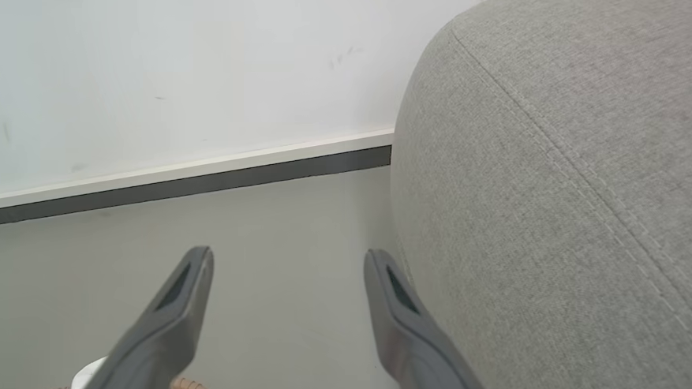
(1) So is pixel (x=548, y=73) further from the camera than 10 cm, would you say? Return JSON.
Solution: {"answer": true}
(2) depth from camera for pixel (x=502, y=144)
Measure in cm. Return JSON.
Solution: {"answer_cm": 22.4}
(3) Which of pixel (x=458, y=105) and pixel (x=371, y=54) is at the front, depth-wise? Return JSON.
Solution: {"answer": "pixel (x=458, y=105)"}
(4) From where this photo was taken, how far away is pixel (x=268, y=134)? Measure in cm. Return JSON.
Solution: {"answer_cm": 65.7}
